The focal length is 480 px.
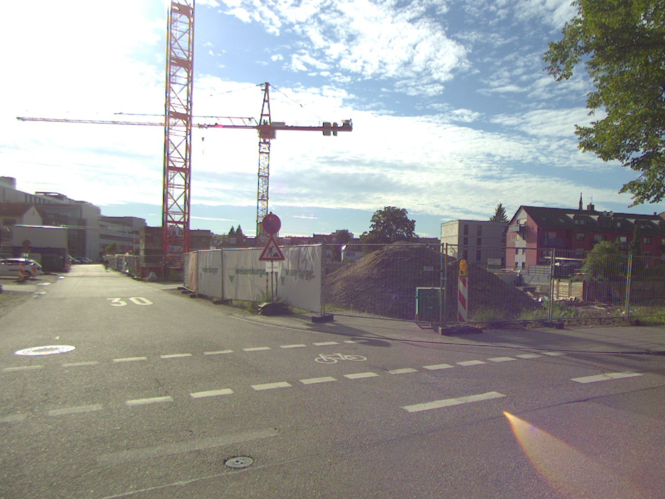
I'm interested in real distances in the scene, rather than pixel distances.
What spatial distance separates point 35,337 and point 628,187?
729 inches

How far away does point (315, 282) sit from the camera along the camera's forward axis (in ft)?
43.2

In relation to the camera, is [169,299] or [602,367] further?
[169,299]

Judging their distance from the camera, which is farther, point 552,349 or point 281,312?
point 281,312

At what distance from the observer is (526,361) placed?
25.2 feet

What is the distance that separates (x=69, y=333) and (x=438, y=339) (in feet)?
24.8

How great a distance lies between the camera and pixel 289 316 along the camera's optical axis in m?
13.2

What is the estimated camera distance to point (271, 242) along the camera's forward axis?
14.8 meters

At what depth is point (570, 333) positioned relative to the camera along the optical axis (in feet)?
35.1

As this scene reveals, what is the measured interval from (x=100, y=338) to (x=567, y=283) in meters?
71.9

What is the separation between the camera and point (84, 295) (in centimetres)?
2098

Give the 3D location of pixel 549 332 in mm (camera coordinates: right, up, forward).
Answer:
(5075, -1856, 10890)

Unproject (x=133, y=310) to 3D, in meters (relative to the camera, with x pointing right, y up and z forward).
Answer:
(-5.99, -1.79, 15.08)

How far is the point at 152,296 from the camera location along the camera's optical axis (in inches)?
794

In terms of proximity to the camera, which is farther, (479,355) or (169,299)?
(169,299)

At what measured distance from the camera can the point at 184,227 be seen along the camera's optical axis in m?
43.4

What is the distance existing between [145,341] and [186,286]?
1540 centimetres

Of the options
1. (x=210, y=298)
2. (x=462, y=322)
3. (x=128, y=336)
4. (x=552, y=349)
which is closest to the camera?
(x=552, y=349)

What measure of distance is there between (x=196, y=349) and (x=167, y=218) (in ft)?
120

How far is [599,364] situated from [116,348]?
819cm

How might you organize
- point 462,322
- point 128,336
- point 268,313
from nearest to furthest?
point 128,336
point 462,322
point 268,313

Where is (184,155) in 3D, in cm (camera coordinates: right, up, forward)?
(-1336, 816, 4527)

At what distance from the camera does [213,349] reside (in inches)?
337
